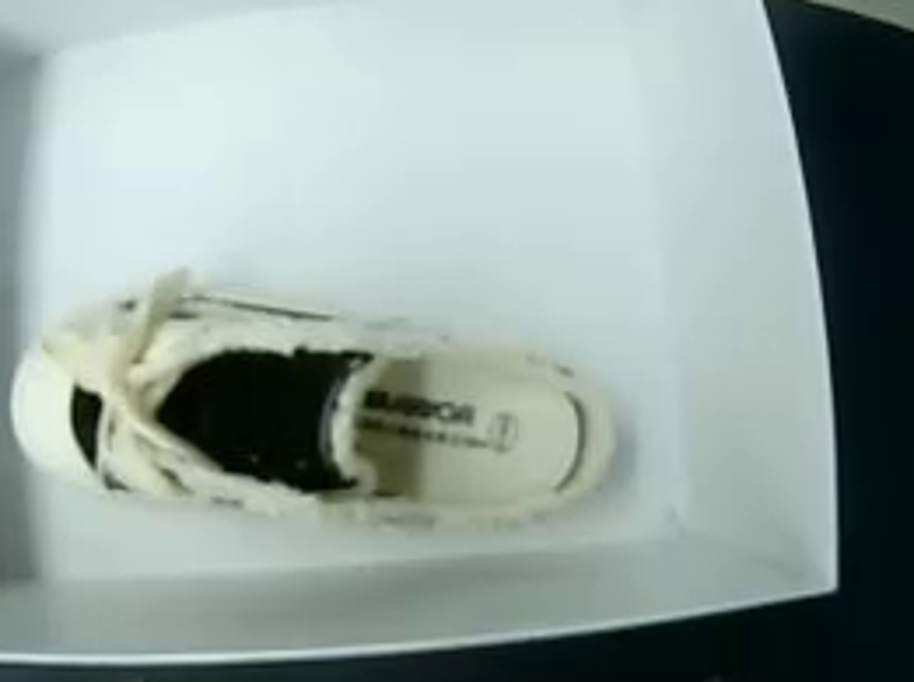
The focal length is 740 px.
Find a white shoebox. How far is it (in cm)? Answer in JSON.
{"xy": [432, 68], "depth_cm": 34.0}
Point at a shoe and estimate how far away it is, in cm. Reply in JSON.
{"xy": [176, 393], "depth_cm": 28.8}
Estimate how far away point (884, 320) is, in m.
0.347
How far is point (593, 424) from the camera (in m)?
0.318
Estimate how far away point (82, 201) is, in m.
0.338
